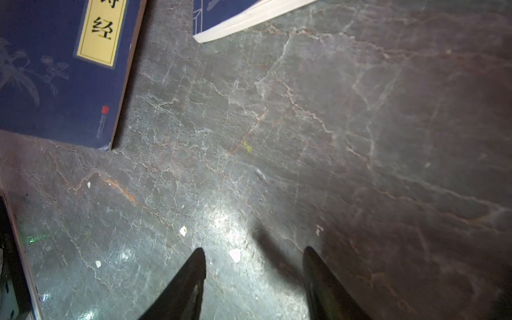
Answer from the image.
Operator: does the gripper's pointing line pass within 4.9 cm of the book located at column 219, row 17
(yes/no)
Robot: No.
Operator: Is the book located at column 219, row 17 beyond where the jaws end up after a 5 cm advance along their pointing direction? (yes/no)
Robot: Yes.
